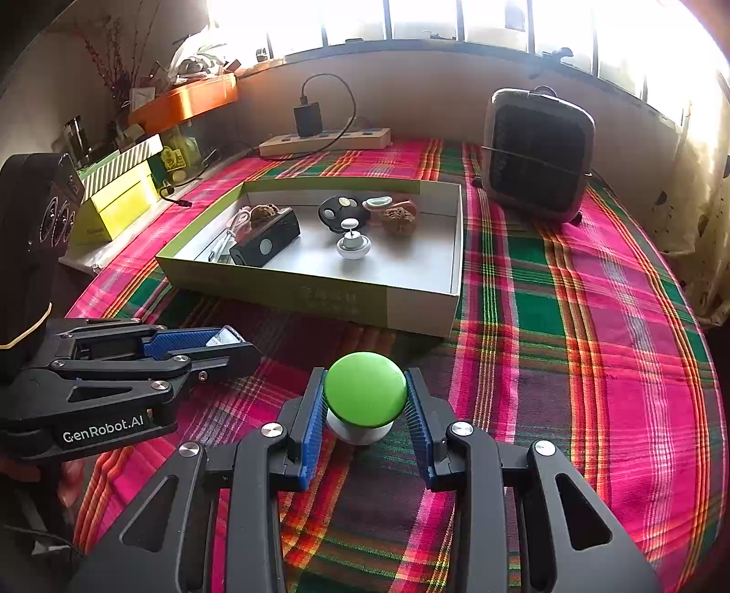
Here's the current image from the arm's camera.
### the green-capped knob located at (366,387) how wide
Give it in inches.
about 1.3 in

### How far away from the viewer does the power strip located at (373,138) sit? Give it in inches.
about 16.6 in

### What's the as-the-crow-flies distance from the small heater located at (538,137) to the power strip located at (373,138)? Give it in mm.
about 302 mm

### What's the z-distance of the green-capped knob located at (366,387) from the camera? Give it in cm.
about 10.7 cm

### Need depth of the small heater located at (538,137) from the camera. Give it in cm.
about 19.2 cm

